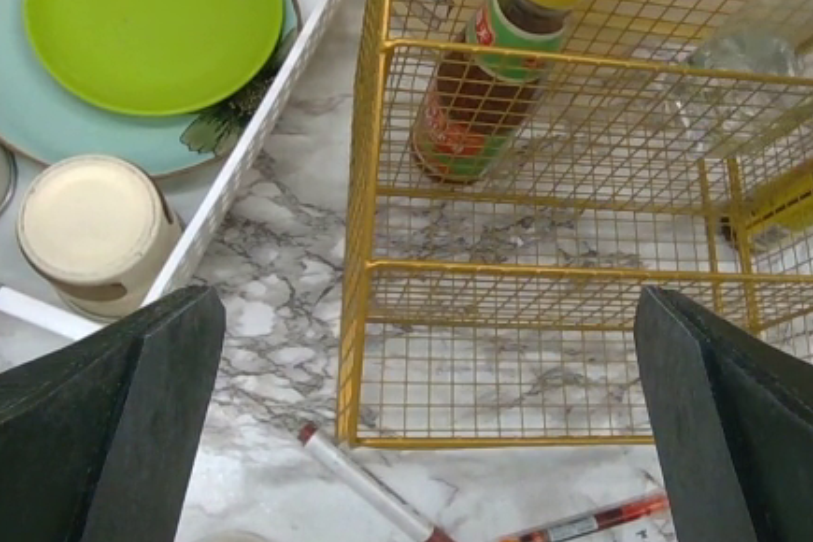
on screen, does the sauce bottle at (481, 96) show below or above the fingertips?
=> above
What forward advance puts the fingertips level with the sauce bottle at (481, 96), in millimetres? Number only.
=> 179
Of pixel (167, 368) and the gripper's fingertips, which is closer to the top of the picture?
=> the gripper's fingertips
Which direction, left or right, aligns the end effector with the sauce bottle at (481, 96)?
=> right
